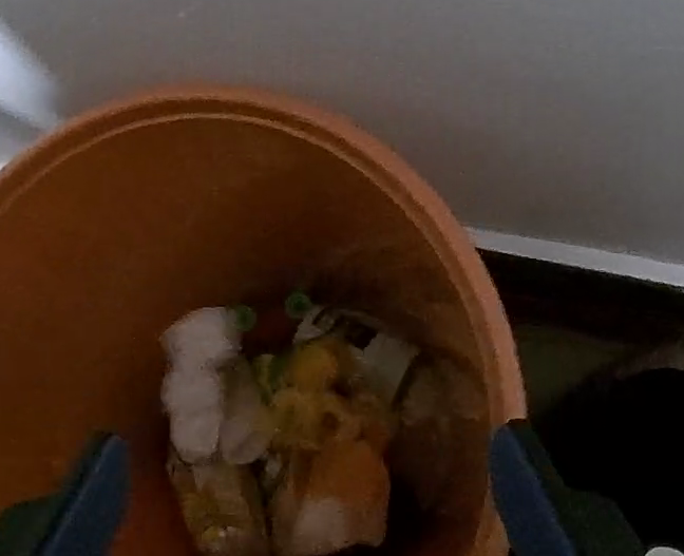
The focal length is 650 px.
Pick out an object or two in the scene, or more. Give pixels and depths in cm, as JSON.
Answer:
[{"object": "yellow-orange toy dinosaur", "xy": [321, 401], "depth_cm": 36.2}]

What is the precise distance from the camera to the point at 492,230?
351 mm

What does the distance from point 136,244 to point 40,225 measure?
59 mm

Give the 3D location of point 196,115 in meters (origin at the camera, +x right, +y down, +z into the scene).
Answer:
(-0.052, -0.058, 0.223)

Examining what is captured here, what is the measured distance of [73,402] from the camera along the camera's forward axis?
320mm

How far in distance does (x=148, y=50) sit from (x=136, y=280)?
0.433 ft

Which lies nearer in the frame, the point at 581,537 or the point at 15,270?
the point at 581,537

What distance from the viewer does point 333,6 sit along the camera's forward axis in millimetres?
188

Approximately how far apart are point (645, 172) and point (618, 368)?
0.174 meters

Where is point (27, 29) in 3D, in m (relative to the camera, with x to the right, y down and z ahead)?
(-0.126, -0.101, 0.227)

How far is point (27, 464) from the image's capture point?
27.3 cm

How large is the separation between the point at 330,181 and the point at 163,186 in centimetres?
7.4

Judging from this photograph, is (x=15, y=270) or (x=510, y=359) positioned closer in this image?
(x=510, y=359)

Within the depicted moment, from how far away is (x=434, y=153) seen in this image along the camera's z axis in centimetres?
27.3

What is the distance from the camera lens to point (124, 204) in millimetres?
272

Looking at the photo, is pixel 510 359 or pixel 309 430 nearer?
pixel 510 359

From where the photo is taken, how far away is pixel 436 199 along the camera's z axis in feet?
0.636

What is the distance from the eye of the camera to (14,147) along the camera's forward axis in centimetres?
37.6
